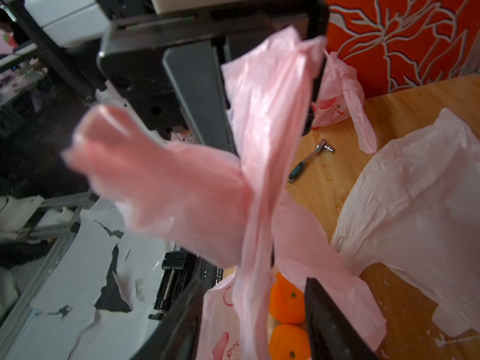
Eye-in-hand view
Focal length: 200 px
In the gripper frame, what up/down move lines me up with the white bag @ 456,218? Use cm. In the end effector's frame, the vertical correction needed to align with the white bag @ 456,218 is 13.6cm down.
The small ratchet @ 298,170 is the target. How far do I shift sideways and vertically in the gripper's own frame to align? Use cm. It's 10.8cm right and 13.3cm down in the gripper's frame.
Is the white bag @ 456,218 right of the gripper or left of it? The white bag @ 456,218? right.
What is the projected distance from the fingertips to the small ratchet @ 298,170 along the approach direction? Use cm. Close to 40.8cm.
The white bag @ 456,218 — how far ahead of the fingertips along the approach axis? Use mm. About 231mm, forward only.
